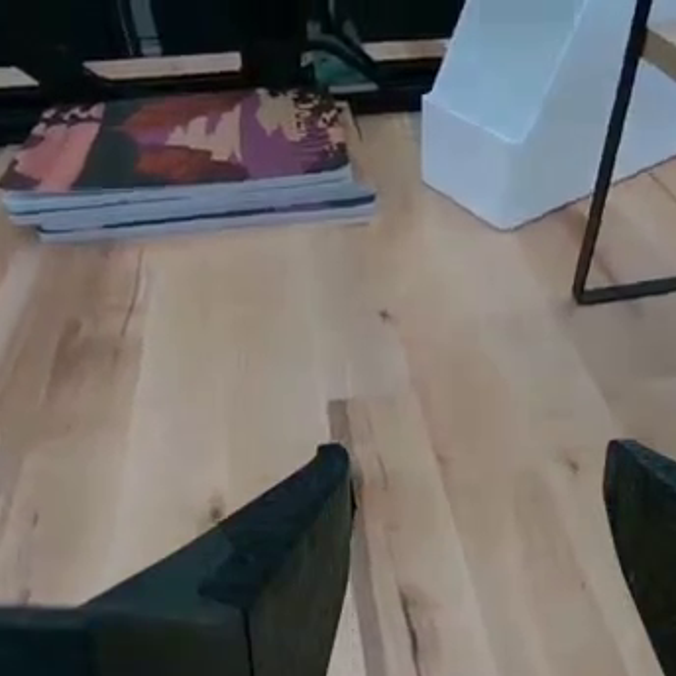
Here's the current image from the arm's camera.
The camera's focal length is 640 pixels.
Keeping the gripper fixed, which way in the image must the cover at pixel (234, 136) be moved to line up with it: left or right? -> right
Which vertical direction in the image takes the gripper away from the cover at pixel (234, 136), down or up? -> down
